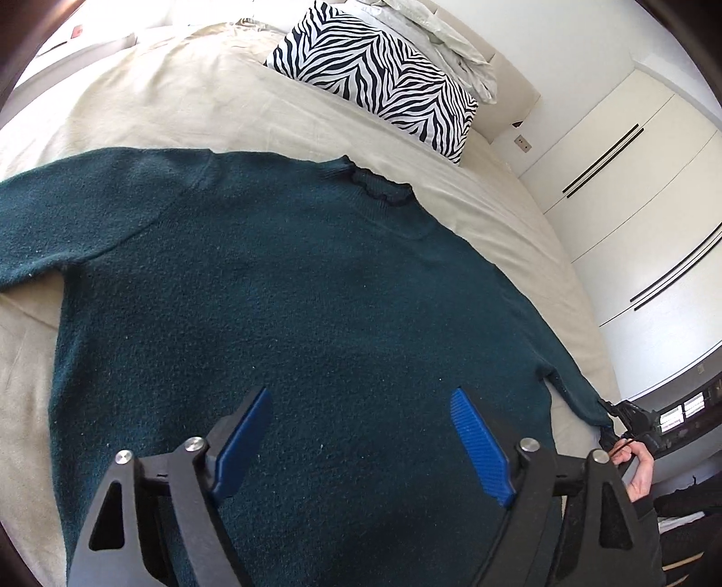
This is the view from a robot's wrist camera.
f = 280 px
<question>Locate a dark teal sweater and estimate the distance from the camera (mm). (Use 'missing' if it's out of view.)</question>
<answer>(x=293, y=316), 179mm</answer>
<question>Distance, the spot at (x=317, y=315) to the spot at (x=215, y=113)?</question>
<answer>Going straight from the spot at (x=317, y=315) to the spot at (x=215, y=113) covers 307mm.</answer>
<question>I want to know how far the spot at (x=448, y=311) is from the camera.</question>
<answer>The spot at (x=448, y=311) sits 268mm from the camera.</answer>
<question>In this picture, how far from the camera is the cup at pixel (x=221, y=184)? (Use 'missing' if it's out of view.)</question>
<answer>missing</answer>
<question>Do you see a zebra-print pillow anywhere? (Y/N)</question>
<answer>Y</answer>
